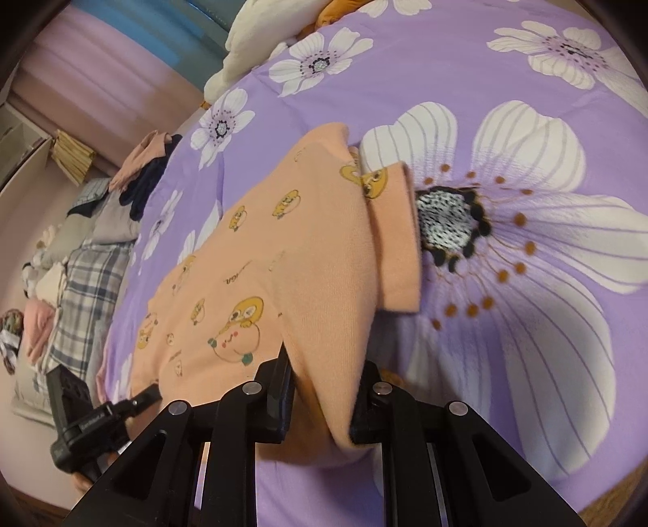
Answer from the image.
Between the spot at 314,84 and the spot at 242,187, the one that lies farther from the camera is the spot at 314,84.
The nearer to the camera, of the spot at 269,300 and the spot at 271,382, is the spot at 271,382.
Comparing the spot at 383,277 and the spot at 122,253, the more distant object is the spot at 122,253.
